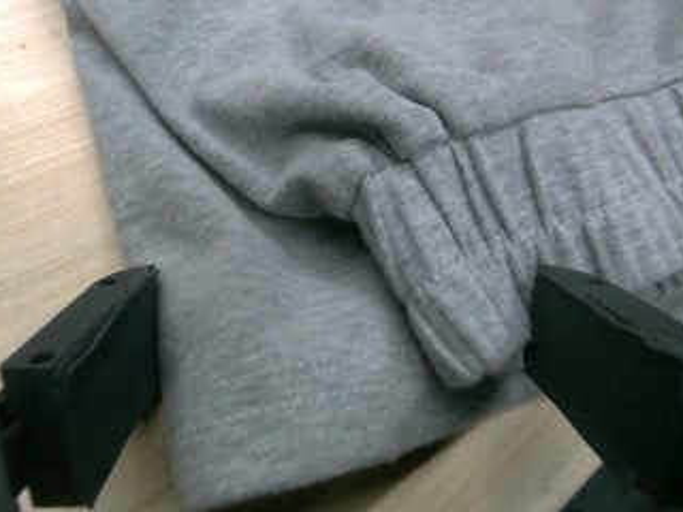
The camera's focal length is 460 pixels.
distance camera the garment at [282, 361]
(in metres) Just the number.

0.082

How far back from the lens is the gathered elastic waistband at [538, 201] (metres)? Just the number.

0.100

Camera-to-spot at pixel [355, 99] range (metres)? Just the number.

0.096

